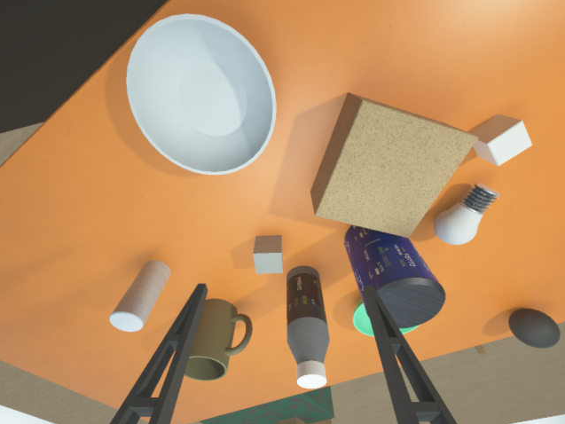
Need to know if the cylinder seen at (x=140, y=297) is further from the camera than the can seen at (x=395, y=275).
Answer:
Yes
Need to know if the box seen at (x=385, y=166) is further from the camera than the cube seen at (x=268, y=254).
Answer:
No
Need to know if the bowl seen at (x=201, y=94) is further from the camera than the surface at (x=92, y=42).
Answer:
No
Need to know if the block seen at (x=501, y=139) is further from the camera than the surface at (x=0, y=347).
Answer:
No
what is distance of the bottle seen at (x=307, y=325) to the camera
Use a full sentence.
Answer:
Looking through the camera, the bottle seen at (x=307, y=325) is about 27.3cm away.
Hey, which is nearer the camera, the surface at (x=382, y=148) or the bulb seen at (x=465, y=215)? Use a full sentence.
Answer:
From the camera's viewpoint, the closer of the surface at (x=382, y=148) and the bulb seen at (x=465, y=215) is the surface at (x=382, y=148).
